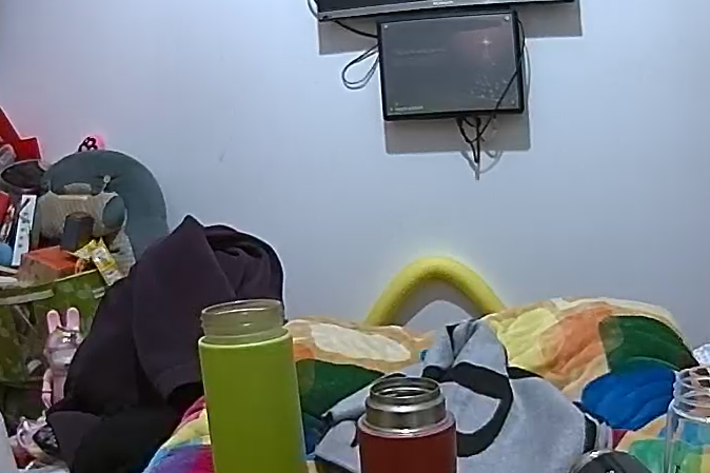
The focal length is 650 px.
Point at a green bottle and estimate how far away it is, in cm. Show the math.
Location: (250, 375)
Edges: (211, 441), (302, 429)
Size in the image = sqrt((302 - 211)^2 + (441 - 429)^2) = 92 px
Actual size: about 6.0 cm
Depth = focal length * actual size / size in the image = 650 * 6.0 / 92 = 42.4 cm
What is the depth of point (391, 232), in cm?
194.7
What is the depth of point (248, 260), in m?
1.253
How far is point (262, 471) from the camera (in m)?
0.405
